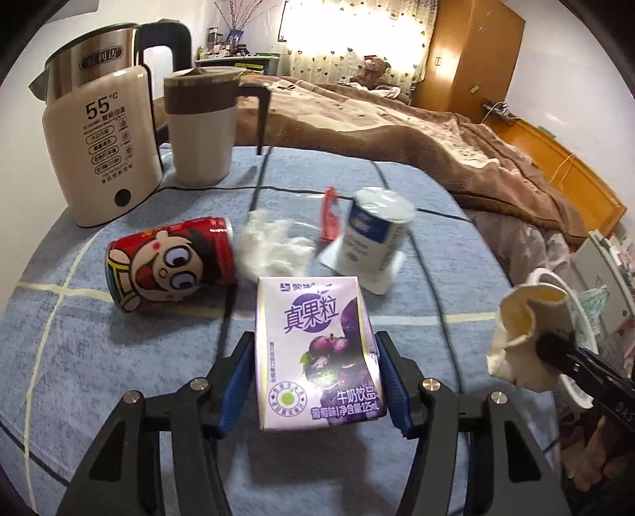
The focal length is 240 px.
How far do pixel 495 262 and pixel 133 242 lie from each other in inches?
14.30

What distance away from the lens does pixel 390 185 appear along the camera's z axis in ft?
1.014

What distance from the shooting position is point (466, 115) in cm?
141.7

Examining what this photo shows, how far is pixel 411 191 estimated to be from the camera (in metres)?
0.313

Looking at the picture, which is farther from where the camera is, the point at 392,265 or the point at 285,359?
the point at 392,265

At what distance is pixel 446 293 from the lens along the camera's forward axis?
0.641ft

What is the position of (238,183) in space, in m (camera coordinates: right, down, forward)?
(-0.088, -0.104, 0.260)

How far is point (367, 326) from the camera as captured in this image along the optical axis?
10.8 centimetres

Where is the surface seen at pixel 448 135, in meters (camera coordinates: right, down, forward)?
(0.786, -0.804, 1.098)

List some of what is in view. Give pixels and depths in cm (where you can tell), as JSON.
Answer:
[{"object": "red scrap", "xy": [329, 214], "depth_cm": 20.0}, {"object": "crumpled clear wrapper", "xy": [274, 246]}, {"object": "cream kettle", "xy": [95, 131]}, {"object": "purple grape milk carton", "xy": [317, 349], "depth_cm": 9.8}, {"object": "white yogurt cup", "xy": [377, 234], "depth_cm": 16.1}, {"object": "red cartoon can", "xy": [171, 266], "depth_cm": 12.4}]

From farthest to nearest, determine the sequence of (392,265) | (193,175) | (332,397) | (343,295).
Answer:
1. (193,175)
2. (392,265)
3. (343,295)
4. (332,397)

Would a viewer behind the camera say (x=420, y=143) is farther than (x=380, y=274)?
Yes

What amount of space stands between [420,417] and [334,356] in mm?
44

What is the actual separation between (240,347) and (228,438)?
0.059 metres

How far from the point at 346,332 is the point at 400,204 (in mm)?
111

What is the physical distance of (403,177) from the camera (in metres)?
0.339

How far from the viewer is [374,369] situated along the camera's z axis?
95 mm

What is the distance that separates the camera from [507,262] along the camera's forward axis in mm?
602
